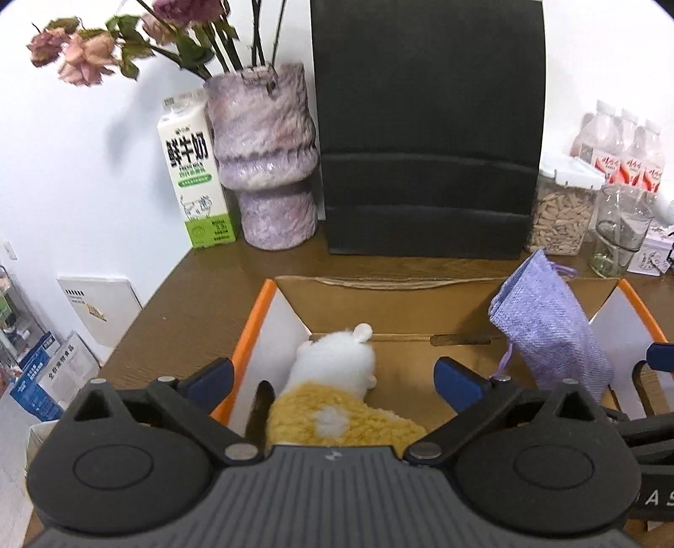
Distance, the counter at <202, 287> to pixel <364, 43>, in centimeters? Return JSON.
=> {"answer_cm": 34.4}
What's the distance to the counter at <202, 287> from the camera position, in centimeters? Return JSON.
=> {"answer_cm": 37.8}
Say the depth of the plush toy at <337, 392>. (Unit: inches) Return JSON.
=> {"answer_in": 7.2}
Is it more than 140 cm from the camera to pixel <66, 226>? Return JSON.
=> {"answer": false}
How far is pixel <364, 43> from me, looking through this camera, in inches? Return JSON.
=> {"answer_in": 10.1}
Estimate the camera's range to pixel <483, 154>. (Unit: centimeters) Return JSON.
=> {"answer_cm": 30.0}
